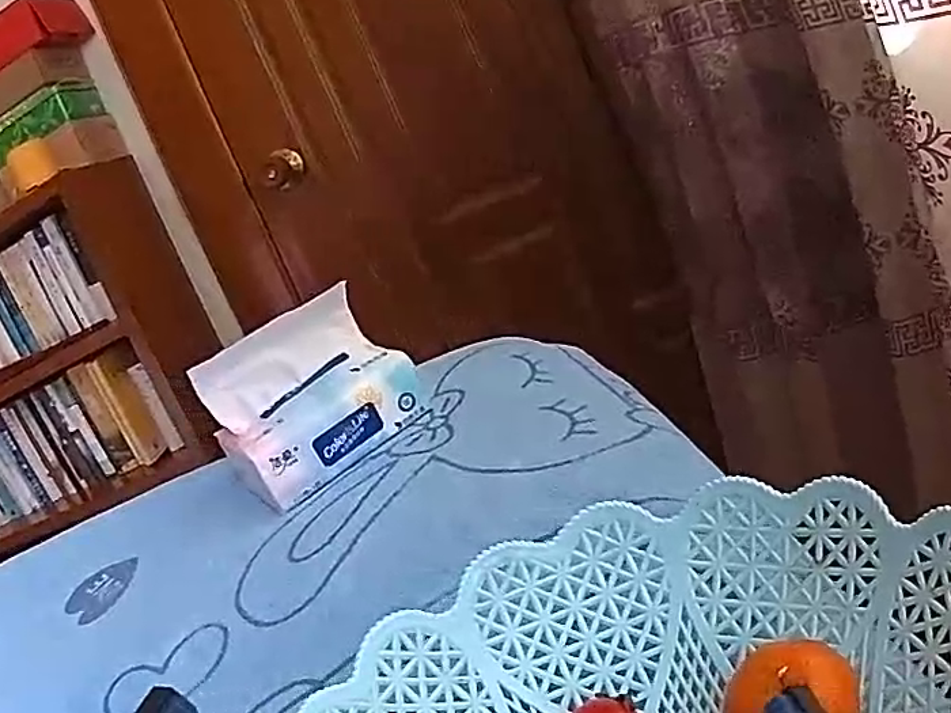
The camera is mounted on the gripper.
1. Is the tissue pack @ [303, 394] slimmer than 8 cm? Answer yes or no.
No.
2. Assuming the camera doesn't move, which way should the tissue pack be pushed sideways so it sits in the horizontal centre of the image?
Right.
